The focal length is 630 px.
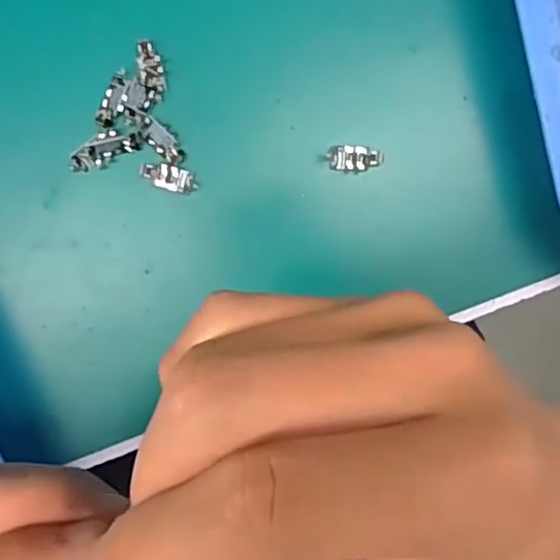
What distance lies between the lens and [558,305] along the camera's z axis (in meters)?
1.053

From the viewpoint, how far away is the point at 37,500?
145 millimetres

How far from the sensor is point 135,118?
29.0 cm

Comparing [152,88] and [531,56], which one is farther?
[152,88]

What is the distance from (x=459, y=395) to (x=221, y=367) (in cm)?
4.5

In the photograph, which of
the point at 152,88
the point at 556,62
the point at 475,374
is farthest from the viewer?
the point at 152,88

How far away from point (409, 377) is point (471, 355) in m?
0.015

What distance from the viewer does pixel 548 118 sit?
0.260m

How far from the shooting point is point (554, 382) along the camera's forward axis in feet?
3.484

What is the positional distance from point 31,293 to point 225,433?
0.856ft

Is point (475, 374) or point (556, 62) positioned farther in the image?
point (556, 62)

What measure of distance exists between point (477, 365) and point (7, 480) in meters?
0.110

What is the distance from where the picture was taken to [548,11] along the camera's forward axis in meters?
0.256

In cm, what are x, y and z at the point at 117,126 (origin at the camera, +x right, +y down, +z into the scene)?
(-7.4, -7.0, 29.0)

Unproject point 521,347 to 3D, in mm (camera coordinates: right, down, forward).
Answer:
(408, 115, 1049)

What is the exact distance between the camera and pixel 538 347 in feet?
3.444

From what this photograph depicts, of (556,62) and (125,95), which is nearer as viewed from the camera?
(556,62)

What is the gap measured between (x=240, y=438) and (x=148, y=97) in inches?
8.42

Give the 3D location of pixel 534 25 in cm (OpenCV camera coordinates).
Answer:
(10.5, -10.5, 25.7)

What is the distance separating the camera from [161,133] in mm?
291

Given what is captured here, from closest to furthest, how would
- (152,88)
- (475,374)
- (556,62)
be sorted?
(475,374), (556,62), (152,88)

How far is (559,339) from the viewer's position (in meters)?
1.060
